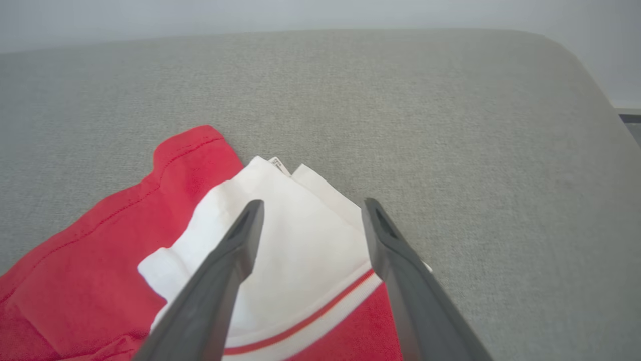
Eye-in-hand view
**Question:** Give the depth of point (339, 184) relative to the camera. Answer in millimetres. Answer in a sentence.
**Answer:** Point (339, 184) appears at a camera distance of 213 mm.

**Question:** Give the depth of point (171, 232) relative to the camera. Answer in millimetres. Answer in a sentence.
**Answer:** Point (171, 232) appears at a camera distance of 198 mm.

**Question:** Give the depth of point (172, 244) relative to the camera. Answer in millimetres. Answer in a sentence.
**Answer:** Point (172, 244) appears at a camera distance of 194 mm.

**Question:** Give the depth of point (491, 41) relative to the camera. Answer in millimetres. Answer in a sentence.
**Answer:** Point (491, 41) appears at a camera distance of 311 mm.

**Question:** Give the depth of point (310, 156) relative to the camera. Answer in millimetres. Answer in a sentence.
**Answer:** Point (310, 156) appears at a camera distance of 226 mm.

